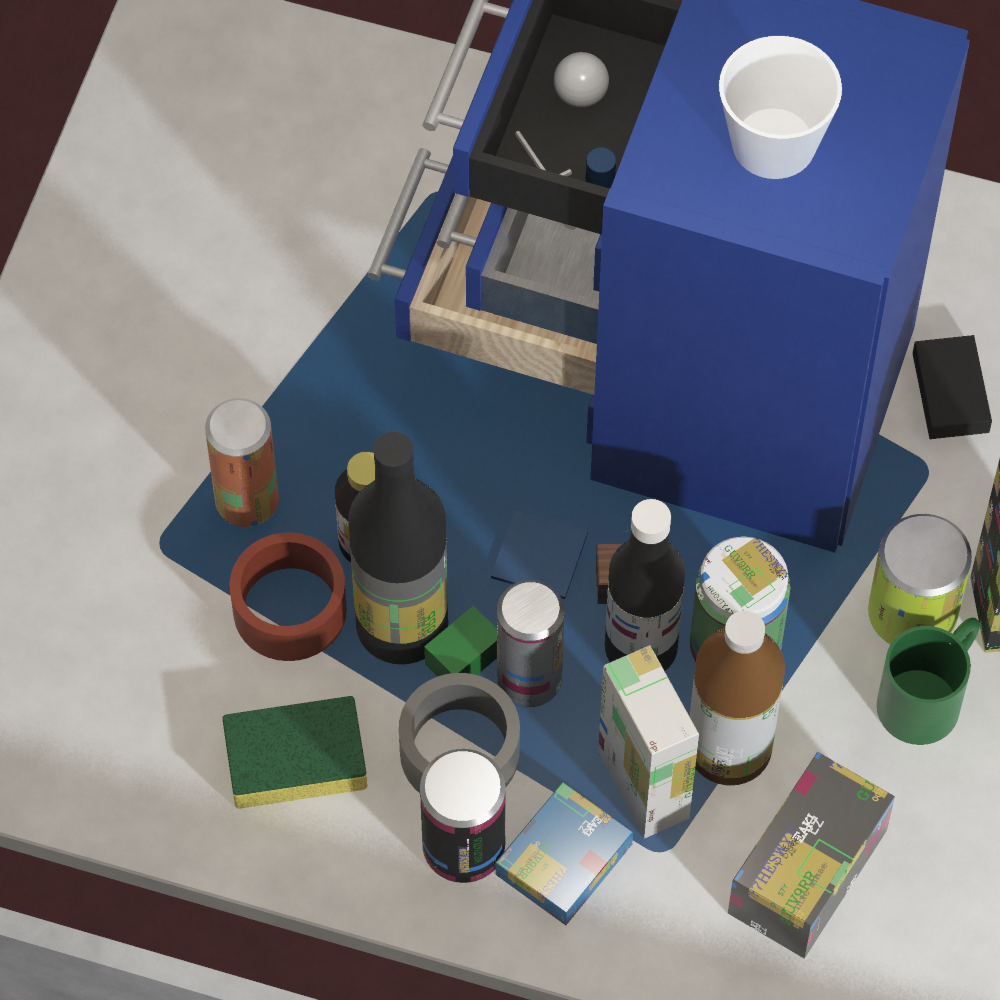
[request] How far does the sponge at x=295, y=752 lie from the point of view of this shot in cm? Leave out the unit.
[reply] 308
[request] Which is at a greater distance from the camera, the can at x=919, y=576 or the point at x=494, y=0?
[reply] point at x=494, y=0
[request] How far is it from the can at x=919, y=576 over to the cylinder at x=601, y=167 in cm? Leave out the unit.
[reply] 43
[request] Work out how far the bottle at x=398, y=557 is from the camera's viewpoint. Give it in cm. Leave out the unit.
[reply] 298
[request] Report the depth value at the cylinder at x=601, y=167. Give it in cm. Leave out the unit.
[reply] 292
